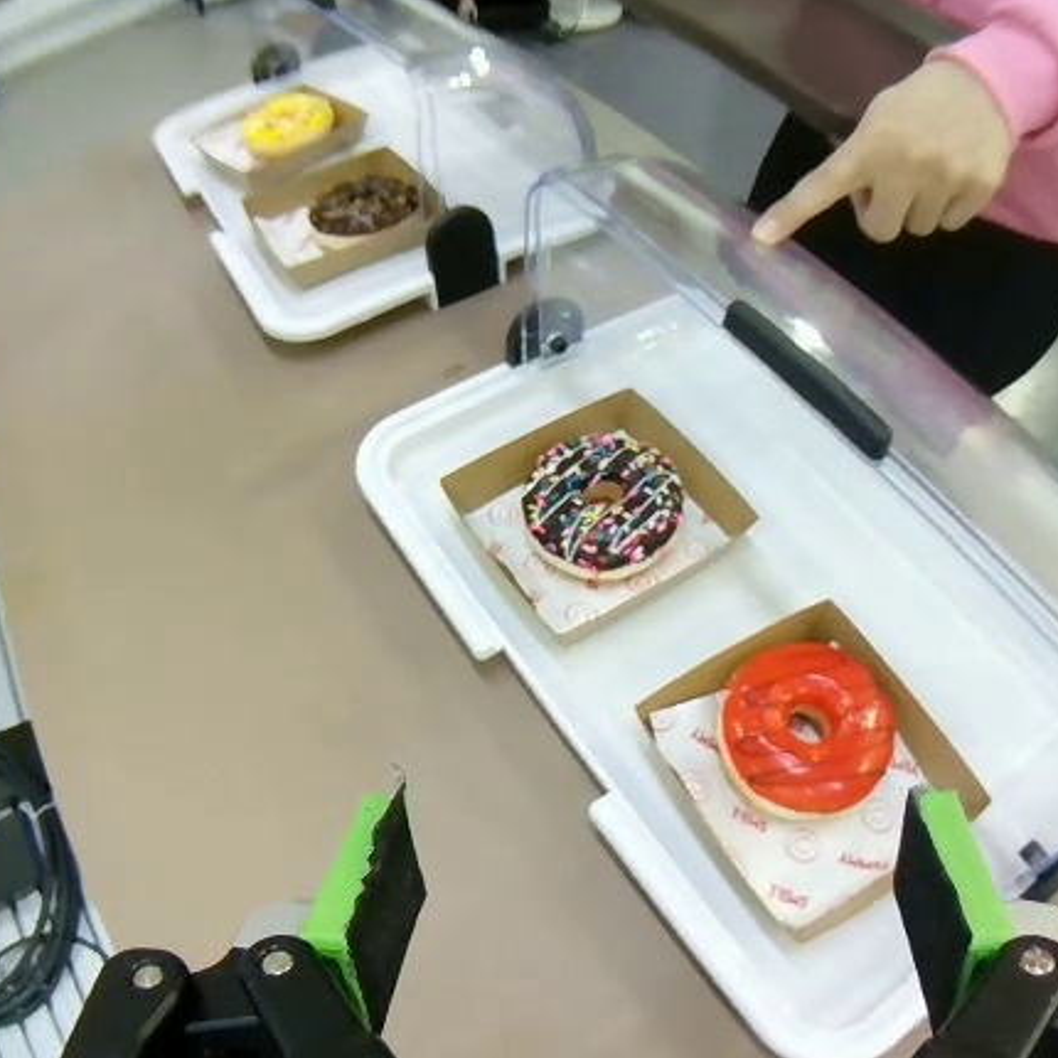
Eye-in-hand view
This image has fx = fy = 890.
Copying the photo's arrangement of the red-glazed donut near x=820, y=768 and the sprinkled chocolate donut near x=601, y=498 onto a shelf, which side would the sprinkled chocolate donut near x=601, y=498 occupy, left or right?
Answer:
left
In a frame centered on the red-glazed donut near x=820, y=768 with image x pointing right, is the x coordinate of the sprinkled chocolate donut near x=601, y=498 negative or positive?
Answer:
negative
